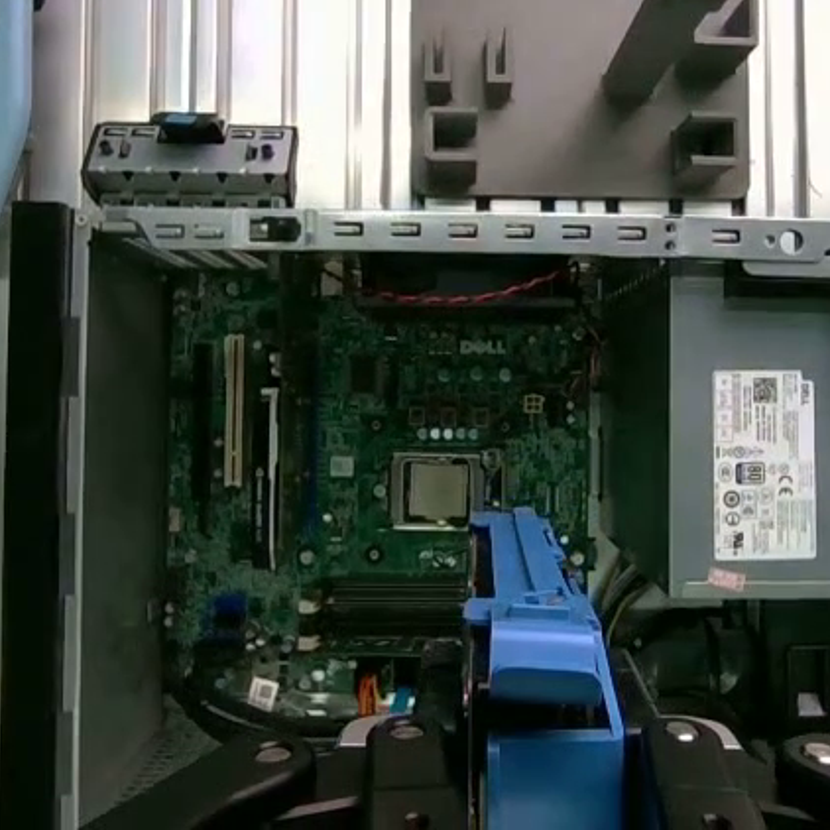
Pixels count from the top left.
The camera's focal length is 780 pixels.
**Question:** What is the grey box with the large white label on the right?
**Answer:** It is a computer power supply.

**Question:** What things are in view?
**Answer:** Computer case, motherboard, CPU, power supply, blue plastic part, gripper

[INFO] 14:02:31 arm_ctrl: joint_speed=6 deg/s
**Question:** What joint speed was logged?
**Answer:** The logged joint speed was 6 deg/s.

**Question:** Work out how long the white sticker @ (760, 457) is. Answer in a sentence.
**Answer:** That's around 77 mm.

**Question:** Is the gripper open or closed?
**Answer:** The gripper's jaws are apart, with a blue plastic part between them.

